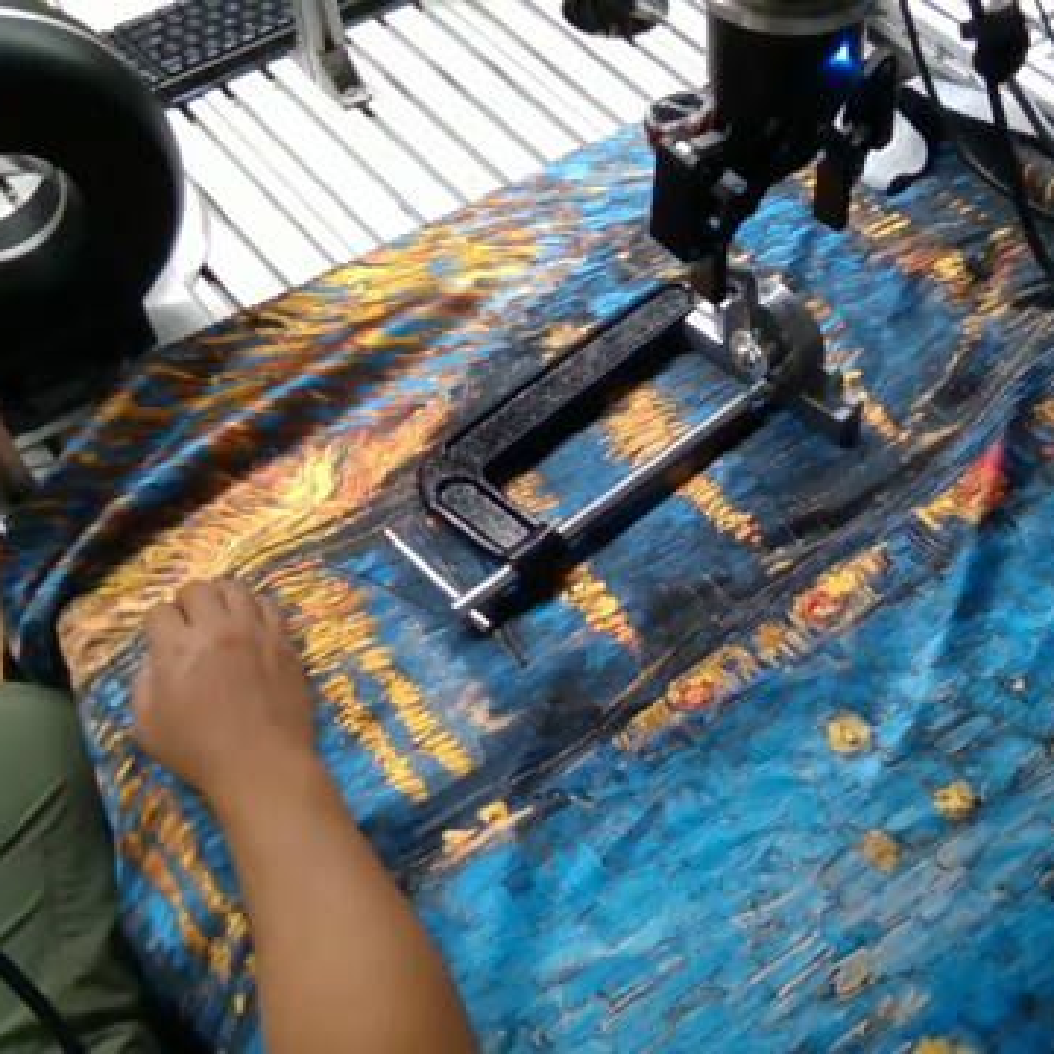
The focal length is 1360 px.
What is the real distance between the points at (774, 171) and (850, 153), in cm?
6.3
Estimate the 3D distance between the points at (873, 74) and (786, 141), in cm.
7.1
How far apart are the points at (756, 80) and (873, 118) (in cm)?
11.2
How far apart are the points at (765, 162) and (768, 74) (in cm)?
5.3
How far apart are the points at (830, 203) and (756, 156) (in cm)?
9.6
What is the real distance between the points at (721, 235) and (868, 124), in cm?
11.7
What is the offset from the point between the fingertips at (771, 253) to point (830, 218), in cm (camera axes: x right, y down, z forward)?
3.3, -2.3, 1.4
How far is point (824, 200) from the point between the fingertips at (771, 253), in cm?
4.5
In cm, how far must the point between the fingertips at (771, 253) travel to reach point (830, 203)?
4.5
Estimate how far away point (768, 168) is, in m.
0.673
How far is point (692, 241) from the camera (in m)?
0.675
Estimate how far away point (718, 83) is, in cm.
64.4
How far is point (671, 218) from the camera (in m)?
0.681
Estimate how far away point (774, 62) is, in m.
0.617
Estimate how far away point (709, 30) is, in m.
0.635
